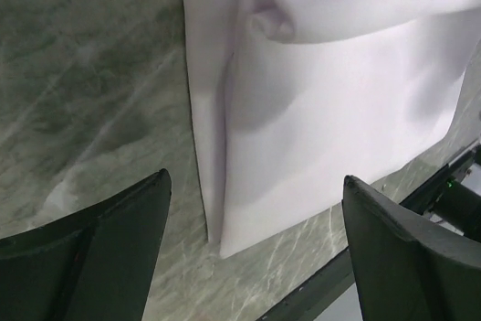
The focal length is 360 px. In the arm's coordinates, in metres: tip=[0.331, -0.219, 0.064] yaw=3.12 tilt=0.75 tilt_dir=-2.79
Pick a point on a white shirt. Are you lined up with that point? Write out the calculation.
White shirt: pixel (335, 31)
Spot straight below the gripper: (194, 129)
Offset right in the image: about 0.038 m
Offset up in the image: about 0.056 m
Image right, in the arm's axes = (cos(yaw), sin(yaw)) = (cos(3.12), sin(3.12)) = (-1.000, 0.022)
Image up, in the arm's axes = (-sin(yaw), cos(yaw)) = (-0.022, -1.000)
Move = offset right * image right + offset up * image up = 0.038 * (-1.000, 0.022) + 0.056 * (-0.022, -1.000) = (-0.039, -0.055) m
Goal = tip + move = (0.331, -0.219) + (-0.039, -0.055) = (0.292, -0.274) m
Distance to move = sqrt((-0.039)^2 + (-0.055)^2) = 0.067 m
Lined up (within 0.02 m)? 0.067 >= 0.02, so no
